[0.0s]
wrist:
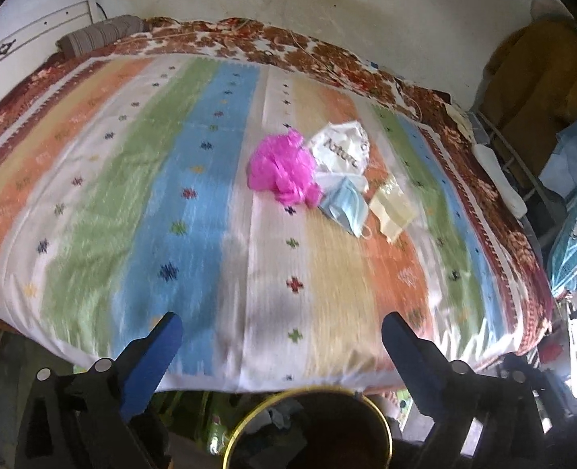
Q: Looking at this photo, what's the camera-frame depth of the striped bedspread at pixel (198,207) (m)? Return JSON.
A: {"value_m": 0.312}
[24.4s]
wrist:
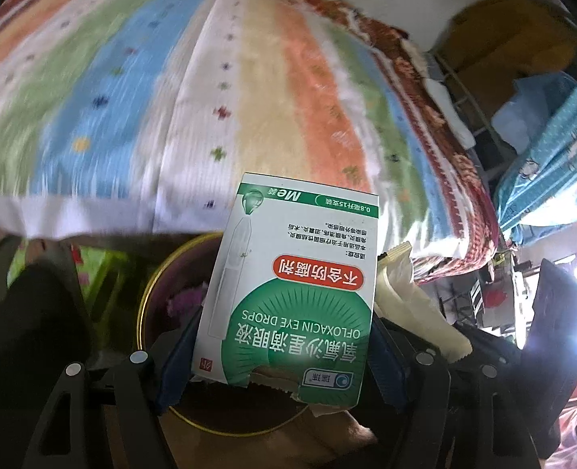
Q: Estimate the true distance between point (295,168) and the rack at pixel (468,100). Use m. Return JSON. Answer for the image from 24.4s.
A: {"value_m": 1.180}
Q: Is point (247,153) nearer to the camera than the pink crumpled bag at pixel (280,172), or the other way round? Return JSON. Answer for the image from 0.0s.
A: {"value": "pink crumpled bag at pixel (280,172)"}
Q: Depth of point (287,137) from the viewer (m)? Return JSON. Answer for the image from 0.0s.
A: {"value_m": 0.332}
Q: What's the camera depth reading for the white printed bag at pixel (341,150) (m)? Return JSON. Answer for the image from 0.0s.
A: {"value_m": 0.392}
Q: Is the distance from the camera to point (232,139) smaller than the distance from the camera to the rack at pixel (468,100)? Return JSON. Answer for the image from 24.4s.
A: {"value": true}
